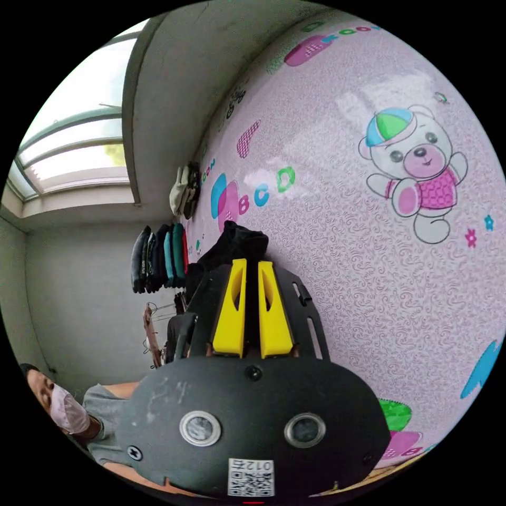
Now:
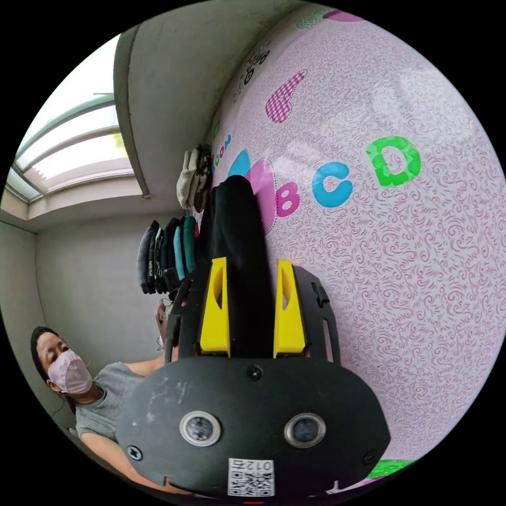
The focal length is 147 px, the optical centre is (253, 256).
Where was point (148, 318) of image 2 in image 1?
[134, 323]
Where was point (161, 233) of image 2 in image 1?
[153, 237]
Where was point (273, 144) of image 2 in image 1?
[239, 172]
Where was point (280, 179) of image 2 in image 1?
[241, 194]
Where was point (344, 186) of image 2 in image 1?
[266, 195]
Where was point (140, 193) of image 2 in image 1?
[132, 201]
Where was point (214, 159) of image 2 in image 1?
[202, 176]
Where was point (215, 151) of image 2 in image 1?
[203, 169]
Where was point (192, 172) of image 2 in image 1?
[184, 186]
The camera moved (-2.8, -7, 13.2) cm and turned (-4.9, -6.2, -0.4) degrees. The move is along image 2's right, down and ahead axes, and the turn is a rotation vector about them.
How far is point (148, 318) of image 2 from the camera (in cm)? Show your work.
Match in image 1: (134, 323)
Lens distortion: too large to triangulate
Estimated depth: about 153.6 cm
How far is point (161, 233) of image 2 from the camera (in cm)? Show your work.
Match in image 1: (153, 237)
Lens distortion: too large to triangulate
Estimated depth: about 74.7 cm
